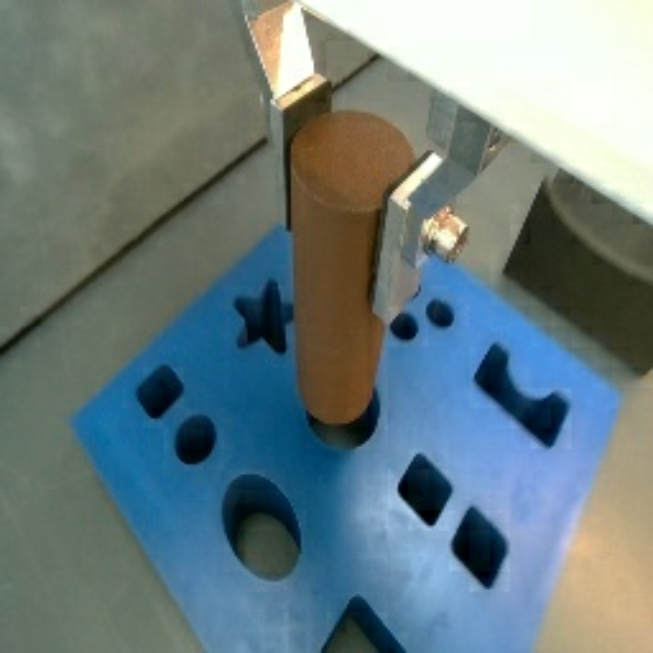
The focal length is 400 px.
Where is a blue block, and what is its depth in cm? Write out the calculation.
Location: (450, 529)
Edges: (116, 380), (567, 544)
Apparent span = √((567 - 116)² + (544 - 380)²) = 480 px
True span ≈ 24.9 cm
Distance from the camera = focal length × true span / apparent span = 400 × 24.9 / 480 = 20.8 cm
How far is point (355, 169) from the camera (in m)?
0.13
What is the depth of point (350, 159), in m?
0.13
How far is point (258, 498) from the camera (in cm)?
22.9
